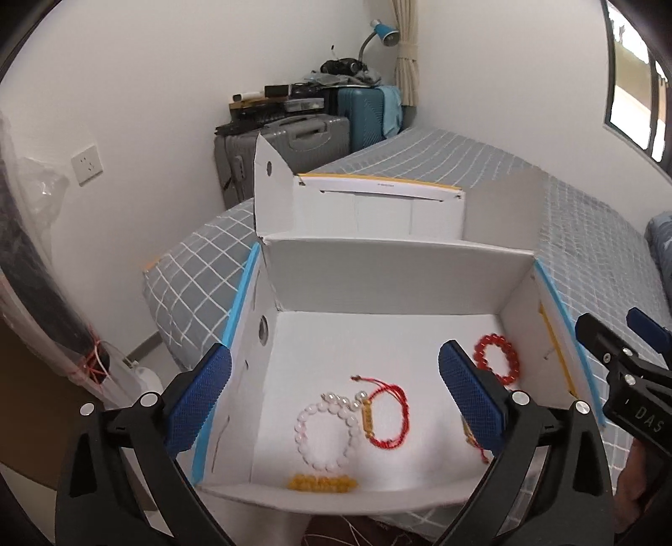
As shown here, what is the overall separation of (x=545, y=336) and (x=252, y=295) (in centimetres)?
32.6

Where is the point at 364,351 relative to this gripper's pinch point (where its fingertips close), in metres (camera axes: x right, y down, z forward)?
(0.036, 0.055, 0.167)

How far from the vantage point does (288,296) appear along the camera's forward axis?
1.034 ft

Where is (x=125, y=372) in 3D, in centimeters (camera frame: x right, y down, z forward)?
(-72.1, 33.3, 62.9)

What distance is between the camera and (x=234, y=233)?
0.451 metres

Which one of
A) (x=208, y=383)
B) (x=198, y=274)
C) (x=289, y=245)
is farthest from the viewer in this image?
(x=198, y=274)

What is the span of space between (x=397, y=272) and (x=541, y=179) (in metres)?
0.237

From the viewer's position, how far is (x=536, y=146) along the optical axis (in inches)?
31.66

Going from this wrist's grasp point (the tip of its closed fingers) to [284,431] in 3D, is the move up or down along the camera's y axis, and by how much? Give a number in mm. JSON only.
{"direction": "down", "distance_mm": 127}

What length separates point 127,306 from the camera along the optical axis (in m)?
0.702

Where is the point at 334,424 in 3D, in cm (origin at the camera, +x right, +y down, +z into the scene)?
(0.0, 15.4, 23.7)

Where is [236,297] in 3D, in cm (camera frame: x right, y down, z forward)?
(-8.1, 1.7, 20.3)

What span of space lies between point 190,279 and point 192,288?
0.021 meters

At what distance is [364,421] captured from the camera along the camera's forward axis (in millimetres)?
236

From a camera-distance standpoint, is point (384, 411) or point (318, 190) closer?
point (384, 411)

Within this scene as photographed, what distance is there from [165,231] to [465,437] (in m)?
0.943

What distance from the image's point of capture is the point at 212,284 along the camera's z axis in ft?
1.204

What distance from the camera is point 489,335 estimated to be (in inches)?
11.87

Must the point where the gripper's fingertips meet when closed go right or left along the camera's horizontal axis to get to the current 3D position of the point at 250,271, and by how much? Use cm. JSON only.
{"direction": "left", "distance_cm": 7.6}

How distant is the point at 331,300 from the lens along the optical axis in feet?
1.048

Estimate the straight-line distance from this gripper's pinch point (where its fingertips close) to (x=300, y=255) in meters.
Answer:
0.152

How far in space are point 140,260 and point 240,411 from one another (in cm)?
78.2

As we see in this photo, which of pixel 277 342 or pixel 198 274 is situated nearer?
pixel 277 342

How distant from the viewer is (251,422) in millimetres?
213

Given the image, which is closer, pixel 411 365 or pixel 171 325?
pixel 411 365

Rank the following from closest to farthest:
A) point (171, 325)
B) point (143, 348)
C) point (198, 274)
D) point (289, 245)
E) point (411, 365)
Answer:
point (289, 245), point (411, 365), point (171, 325), point (198, 274), point (143, 348)

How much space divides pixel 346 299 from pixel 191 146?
0.738m
